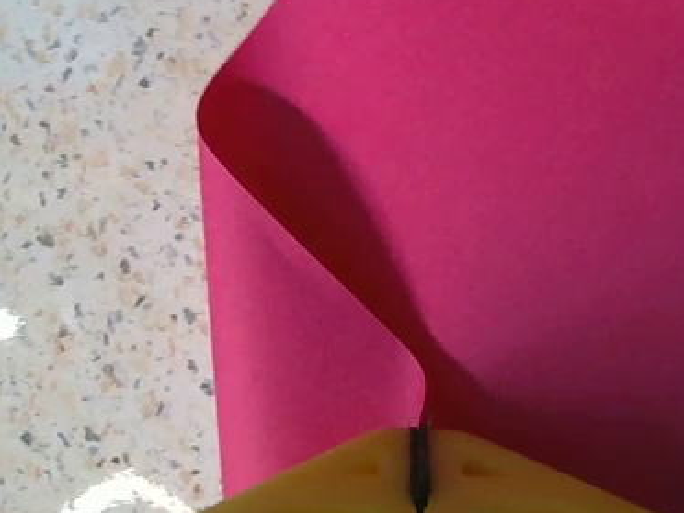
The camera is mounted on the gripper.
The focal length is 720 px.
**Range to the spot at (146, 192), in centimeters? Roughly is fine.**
roughly 13 cm

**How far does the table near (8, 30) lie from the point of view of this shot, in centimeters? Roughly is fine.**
roughly 14 cm

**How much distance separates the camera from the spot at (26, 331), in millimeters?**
roughly 148 mm

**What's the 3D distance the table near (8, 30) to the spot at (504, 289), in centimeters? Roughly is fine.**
roughly 11 cm

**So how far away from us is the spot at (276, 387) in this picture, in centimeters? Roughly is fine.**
roughly 11 cm

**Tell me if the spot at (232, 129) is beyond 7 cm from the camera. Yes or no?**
yes

